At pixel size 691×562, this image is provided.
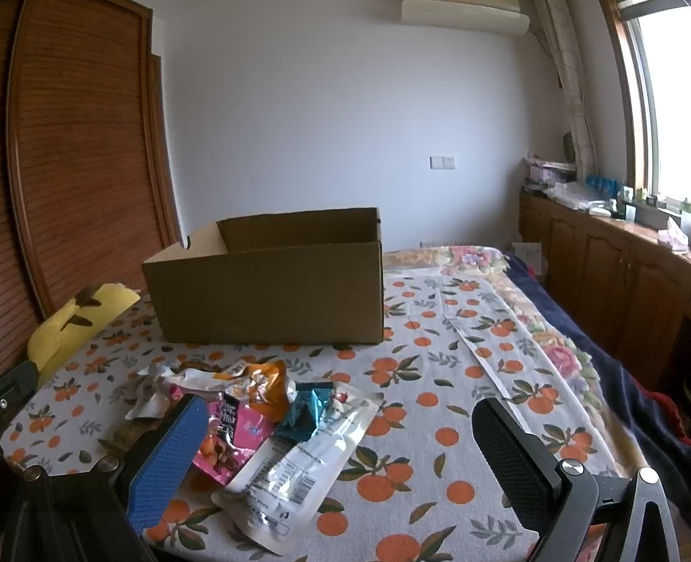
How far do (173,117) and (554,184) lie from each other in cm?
269.4

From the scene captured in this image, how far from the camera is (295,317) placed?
0.362m

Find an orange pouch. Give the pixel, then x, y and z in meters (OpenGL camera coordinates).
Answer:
(266, 382), at (-0.071, -0.090, -0.268)

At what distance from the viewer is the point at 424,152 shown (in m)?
1.969

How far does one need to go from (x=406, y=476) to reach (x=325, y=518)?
0.068 metres

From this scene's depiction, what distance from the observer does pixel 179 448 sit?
76 millimetres

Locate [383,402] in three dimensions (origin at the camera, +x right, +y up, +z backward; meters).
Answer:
(0.036, -0.112, -0.277)

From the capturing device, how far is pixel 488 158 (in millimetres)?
1940

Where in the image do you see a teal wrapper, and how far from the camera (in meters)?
[306,412], 0.235 meters

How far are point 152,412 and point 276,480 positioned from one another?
0.452 feet

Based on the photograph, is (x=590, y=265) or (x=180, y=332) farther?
(x=590, y=265)

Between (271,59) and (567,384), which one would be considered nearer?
(567,384)

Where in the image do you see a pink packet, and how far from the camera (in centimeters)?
(236, 432), 21.8 centimeters

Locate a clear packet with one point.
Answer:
(299, 460)

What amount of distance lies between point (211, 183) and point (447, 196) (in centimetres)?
168.3

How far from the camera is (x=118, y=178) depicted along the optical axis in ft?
2.986

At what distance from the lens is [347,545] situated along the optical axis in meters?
0.148

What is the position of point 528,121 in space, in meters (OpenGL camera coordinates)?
(1.310, 1.173, -1.796)

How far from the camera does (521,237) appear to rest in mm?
2044

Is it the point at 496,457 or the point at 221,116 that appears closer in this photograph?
the point at 496,457

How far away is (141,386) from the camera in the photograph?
263 millimetres
